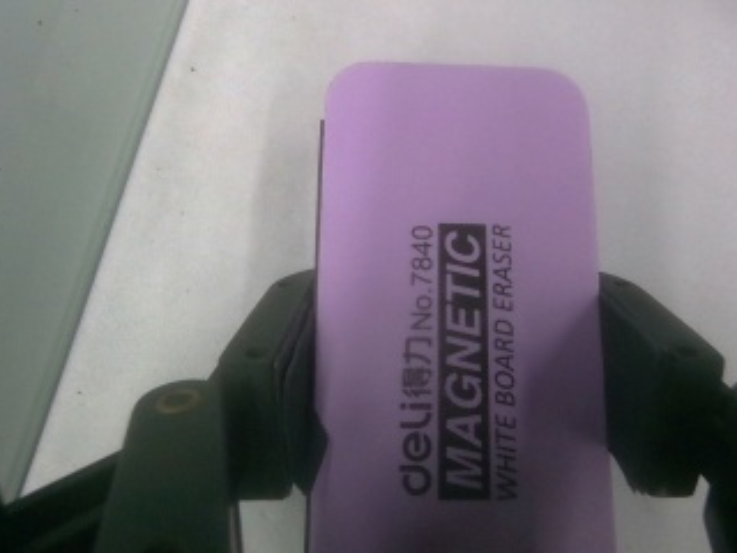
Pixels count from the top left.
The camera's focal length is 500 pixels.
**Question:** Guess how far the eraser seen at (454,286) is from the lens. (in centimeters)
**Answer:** 7.6 centimeters

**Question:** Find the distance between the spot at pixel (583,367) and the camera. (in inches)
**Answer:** 3.0 inches

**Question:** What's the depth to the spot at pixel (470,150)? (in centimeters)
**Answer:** 7.9 centimeters

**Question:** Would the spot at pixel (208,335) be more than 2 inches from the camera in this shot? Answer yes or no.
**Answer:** Yes

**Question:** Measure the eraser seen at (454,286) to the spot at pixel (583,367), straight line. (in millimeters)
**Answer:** 24 millimeters

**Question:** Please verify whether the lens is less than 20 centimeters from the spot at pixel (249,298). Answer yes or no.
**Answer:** Yes

